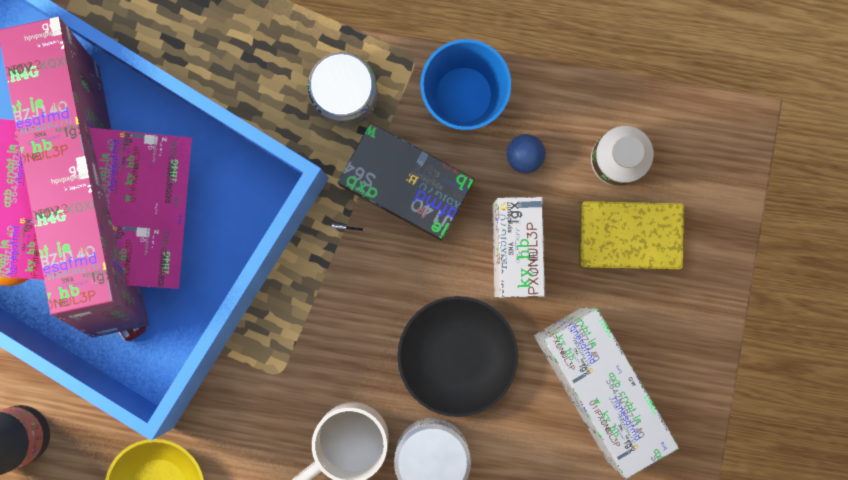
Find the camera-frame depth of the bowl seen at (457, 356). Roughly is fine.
2.1 metres

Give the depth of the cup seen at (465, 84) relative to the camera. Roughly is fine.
2.1 metres

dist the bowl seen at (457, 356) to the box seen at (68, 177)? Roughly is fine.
0.5 metres

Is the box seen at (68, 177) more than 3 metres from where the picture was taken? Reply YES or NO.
NO

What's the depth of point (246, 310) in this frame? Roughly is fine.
2.1 metres

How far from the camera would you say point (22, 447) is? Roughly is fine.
2.0 metres

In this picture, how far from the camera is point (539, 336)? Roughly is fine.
2.0 metres

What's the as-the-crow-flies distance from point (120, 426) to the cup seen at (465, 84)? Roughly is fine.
0.5 metres

